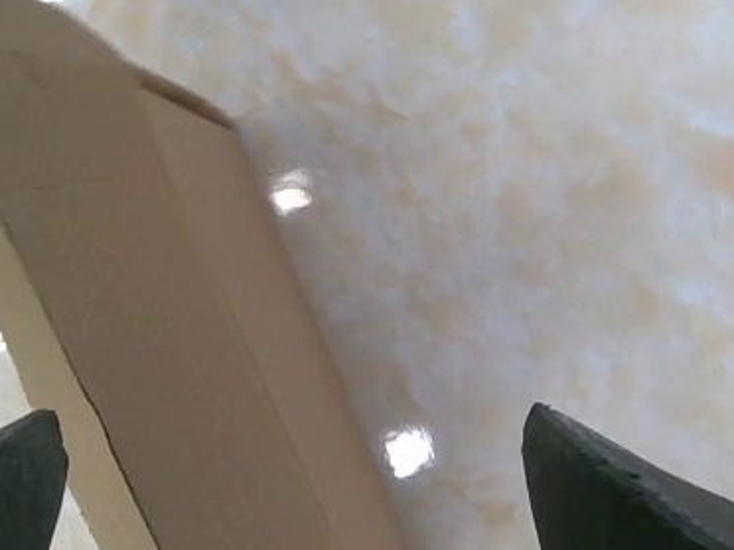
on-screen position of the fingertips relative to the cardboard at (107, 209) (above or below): below
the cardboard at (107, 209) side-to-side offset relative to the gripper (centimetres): left by 4.5
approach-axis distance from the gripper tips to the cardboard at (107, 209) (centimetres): 5.7
